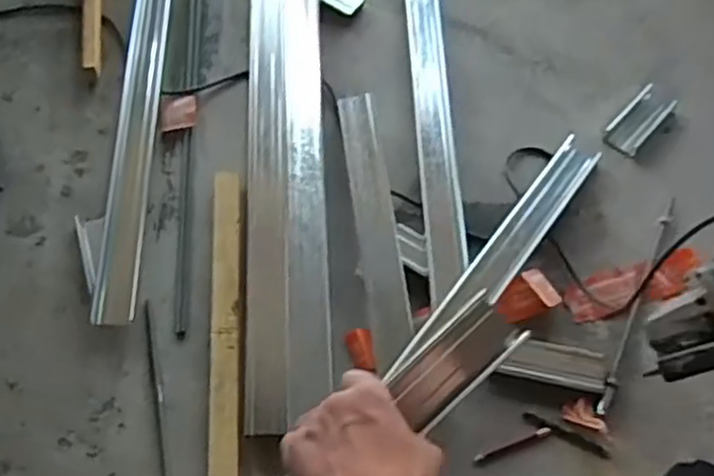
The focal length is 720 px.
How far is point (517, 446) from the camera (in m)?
0.800
